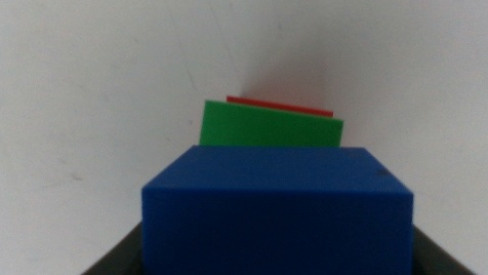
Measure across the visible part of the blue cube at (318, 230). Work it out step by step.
True size ≈ 5.6 cm
Edge pixels: (143, 230), (413, 230)
Apparent size = 413 − 143 = 270 px
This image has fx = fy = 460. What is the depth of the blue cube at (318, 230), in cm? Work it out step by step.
Depth = focal length × true size / apparent size = 460 × 5.6 / 270 = 9.5 cm
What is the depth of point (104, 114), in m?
0.262
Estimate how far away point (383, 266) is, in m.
0.095
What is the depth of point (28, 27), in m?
0.264
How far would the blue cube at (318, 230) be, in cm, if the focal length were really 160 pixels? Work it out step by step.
Depth = focal length × true size / apparent size = 160 × 5.6 / 270 = 3.3 cm
